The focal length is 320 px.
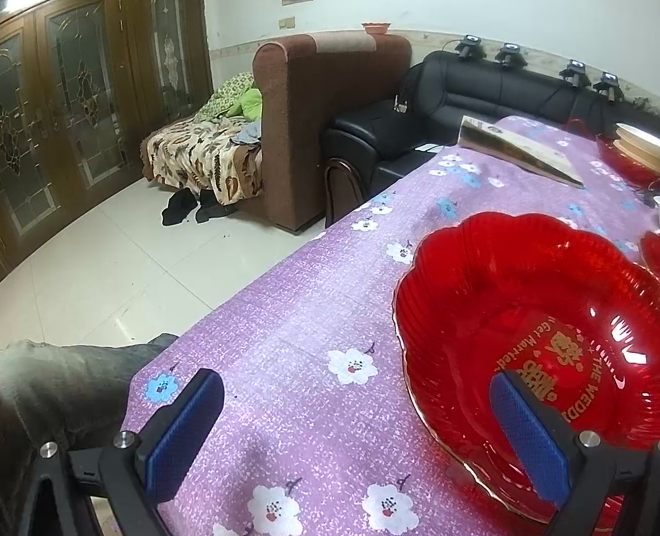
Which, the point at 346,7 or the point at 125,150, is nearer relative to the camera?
the point at 346,7

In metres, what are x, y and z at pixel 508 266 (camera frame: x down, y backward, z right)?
(-0.001, -0.190, 0.118)

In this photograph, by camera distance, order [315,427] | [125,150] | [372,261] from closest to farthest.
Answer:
[315,427] → [372,261] → [125,150]

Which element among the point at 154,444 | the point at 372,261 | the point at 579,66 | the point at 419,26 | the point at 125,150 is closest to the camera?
the point at 154,444

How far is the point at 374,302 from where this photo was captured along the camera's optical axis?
0.188 meters

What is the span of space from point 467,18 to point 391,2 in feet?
1.564

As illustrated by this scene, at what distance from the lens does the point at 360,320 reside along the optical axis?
0.177 meters

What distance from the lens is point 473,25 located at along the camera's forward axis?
121.1 centimetres

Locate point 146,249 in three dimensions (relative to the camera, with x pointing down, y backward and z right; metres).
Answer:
(-0.108, -1.563, -1.015)

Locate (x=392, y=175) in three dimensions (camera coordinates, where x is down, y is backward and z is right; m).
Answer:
(-0.345, -1.137, 0.225)

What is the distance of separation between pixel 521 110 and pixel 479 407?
1.481 metres

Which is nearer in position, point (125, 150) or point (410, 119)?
point (410, 119)

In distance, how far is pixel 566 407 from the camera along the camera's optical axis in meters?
0.123

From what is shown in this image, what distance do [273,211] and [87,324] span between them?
107.4cm

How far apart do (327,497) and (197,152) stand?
1857mm

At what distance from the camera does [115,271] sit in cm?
144.4

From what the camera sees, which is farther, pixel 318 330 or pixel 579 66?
pixel 579 66

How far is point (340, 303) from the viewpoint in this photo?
18.7 cm

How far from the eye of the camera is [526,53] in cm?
112.2

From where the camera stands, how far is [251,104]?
1.862 metres

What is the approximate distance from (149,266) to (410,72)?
1663mm

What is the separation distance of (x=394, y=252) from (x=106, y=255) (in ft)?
6.329

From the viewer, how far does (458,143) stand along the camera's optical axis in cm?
38.1
